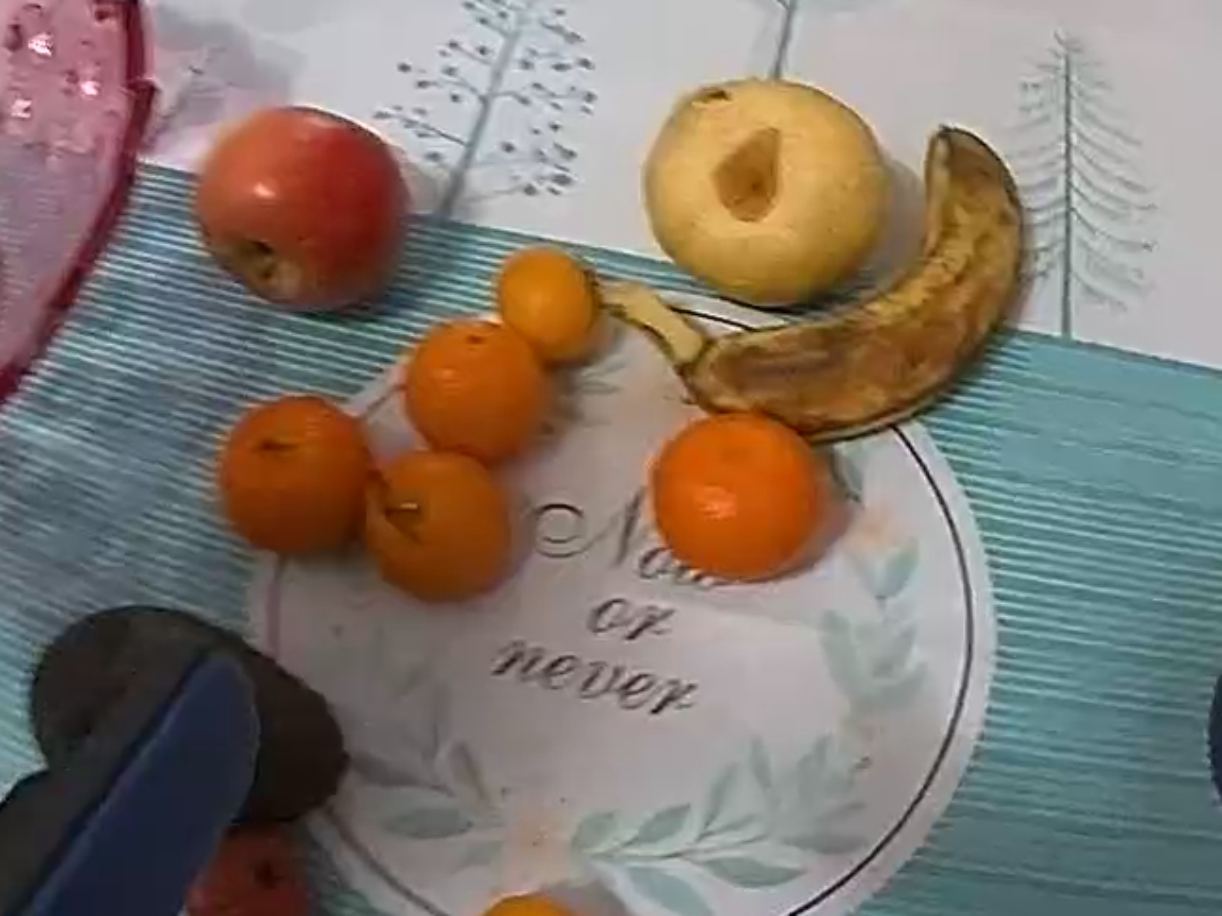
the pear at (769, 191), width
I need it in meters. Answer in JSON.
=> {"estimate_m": 0.072}
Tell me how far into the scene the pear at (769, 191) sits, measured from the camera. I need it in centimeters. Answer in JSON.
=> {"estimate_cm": 33.0}
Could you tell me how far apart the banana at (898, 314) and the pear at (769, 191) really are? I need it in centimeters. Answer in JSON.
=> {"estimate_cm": 5.1}
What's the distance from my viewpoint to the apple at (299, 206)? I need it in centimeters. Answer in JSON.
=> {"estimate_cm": 31.5}
